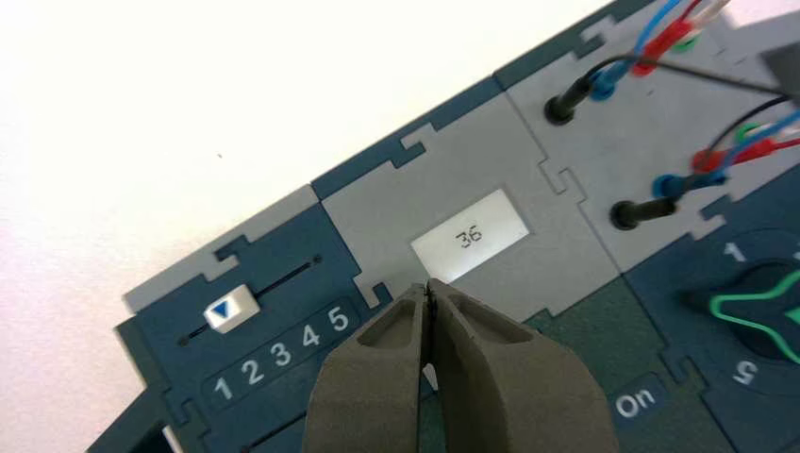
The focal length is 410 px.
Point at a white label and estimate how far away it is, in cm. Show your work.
Position in the image: (487, 226)
Opposite edges: (425, 266), (514, 210)
Apparent size = sqrt((514 - 425)^2 + (266 - 210)^2) = 105 px
Real size ≈ 4.8 cm
Distance = focal length * real size / apparent size = 410 * 4.8 / 105 = 18.7 cm
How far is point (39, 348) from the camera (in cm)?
27.0
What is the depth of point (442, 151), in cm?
18.8
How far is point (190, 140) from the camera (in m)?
0.28
